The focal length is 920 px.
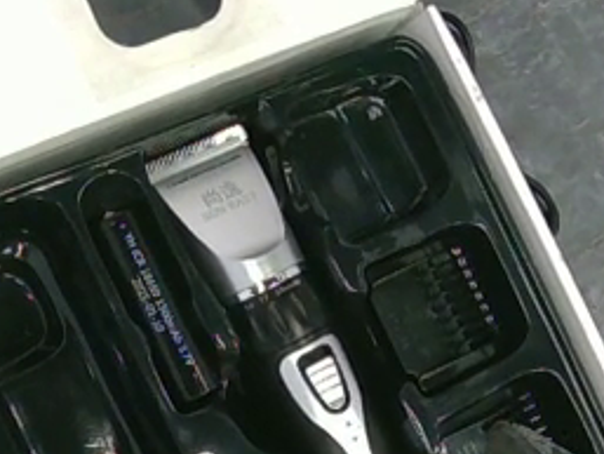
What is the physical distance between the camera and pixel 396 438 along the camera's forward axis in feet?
1.043

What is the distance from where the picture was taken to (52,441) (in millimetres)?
278

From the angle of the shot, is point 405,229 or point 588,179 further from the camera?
point 588,179

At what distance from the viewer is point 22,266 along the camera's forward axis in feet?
0.964

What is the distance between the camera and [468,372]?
1.090 ft

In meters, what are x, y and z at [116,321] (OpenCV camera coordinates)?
(-0.058, 0.030, 0.285)

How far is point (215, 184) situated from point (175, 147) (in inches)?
0.74

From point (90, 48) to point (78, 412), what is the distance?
0.374ft

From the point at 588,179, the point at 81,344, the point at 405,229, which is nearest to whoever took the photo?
the point at 81,344

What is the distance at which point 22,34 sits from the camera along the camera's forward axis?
0.931 feet

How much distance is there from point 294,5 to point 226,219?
7.7 centimetres

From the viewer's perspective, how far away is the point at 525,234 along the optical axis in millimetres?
344

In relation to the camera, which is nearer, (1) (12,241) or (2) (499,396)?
(1) (12,241)

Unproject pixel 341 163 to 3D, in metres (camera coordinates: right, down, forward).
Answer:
(0.014, -0.022, 0.341)

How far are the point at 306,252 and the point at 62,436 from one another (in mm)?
105

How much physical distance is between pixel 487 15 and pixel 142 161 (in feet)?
0.670

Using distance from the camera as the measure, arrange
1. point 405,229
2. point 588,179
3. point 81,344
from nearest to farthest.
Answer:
point 81,344, point 405,229, point 588,179

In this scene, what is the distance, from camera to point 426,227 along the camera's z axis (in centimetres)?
33.7

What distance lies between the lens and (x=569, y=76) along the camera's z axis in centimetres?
44.6

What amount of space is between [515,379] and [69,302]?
6.37 inches

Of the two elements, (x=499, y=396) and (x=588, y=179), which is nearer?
(x=499, y=396)

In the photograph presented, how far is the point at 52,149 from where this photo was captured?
0.288 m

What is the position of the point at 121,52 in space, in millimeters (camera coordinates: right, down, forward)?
(-58, -54, 296)
